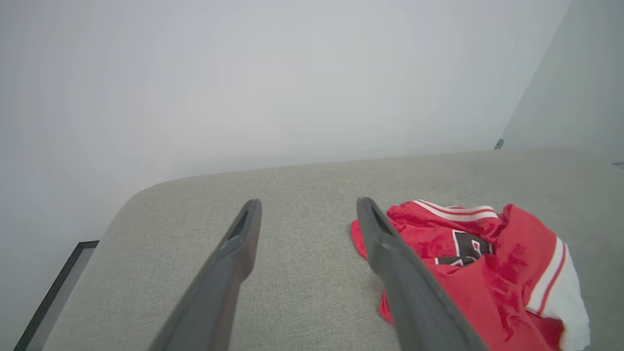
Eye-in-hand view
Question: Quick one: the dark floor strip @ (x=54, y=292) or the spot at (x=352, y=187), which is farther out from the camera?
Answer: the dark floor strip @ (x=54, y=292)

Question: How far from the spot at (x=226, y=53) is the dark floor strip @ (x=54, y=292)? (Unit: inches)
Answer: 30.8 in

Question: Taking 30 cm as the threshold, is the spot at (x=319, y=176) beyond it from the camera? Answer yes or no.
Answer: yes

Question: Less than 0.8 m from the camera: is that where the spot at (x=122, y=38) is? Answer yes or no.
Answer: yes

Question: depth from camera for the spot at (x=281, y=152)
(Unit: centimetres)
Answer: 61.7 cm

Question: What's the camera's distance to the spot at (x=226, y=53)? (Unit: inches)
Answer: 17.8 in

